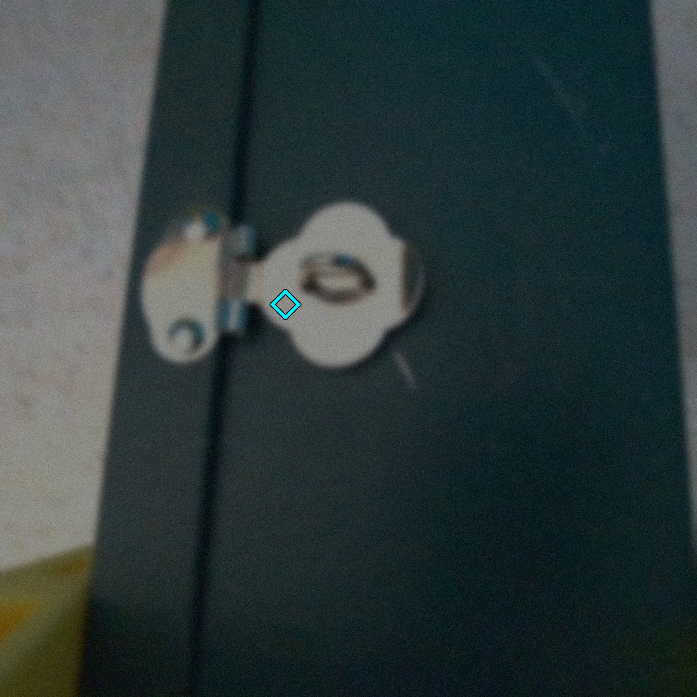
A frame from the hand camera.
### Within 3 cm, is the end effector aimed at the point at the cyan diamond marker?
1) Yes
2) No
2

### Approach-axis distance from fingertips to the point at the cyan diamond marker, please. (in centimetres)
0.6 cm

